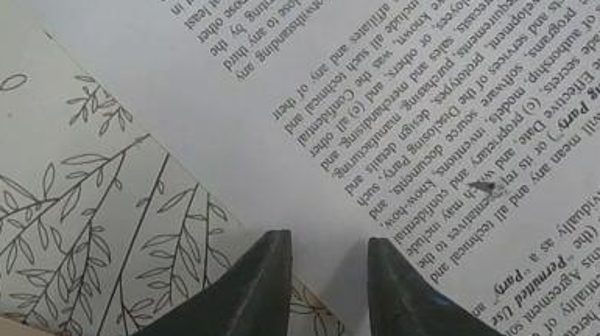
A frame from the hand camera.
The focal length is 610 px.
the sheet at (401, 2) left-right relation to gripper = right
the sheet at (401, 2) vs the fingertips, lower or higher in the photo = higher
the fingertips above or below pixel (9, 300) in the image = above
